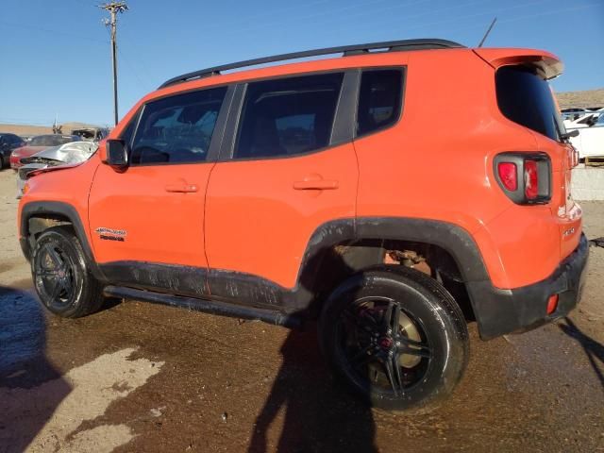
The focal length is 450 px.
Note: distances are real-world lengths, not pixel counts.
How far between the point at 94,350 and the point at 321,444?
6.67ft

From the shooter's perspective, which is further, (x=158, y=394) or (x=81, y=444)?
(x=158, y=394)

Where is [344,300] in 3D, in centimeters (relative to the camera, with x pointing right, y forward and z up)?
(25, 259, -42)

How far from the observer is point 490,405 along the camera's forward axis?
2629 millimetres

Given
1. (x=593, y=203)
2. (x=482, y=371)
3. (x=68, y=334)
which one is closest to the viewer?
(x=482, y=371)

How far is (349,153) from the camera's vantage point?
2.52 m

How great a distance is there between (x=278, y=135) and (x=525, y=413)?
85.4 inches

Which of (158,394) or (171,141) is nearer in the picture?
(158,394)

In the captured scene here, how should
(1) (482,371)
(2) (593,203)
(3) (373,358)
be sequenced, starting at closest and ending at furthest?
(3) (373,358)
(1) (482,371)
(2) (593,203)

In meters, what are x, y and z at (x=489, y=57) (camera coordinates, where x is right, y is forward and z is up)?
(0.98, 2.38, 0.89)

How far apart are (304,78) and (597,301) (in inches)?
137

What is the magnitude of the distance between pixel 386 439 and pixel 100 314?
2.99 meters

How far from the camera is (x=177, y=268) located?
3.19 metres

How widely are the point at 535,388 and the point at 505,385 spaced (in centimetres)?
17

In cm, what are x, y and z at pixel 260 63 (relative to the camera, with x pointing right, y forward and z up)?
(-28, 304, 109)

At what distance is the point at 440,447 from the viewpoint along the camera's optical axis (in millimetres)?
2260

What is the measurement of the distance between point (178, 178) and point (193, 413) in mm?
1501

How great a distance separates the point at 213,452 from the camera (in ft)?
7.36

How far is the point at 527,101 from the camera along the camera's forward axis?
8.13 ft

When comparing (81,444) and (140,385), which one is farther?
(140,385)

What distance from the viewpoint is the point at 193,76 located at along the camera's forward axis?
135 inches

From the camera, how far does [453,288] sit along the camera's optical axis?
3.13 metres

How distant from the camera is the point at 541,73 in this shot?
8.85ft
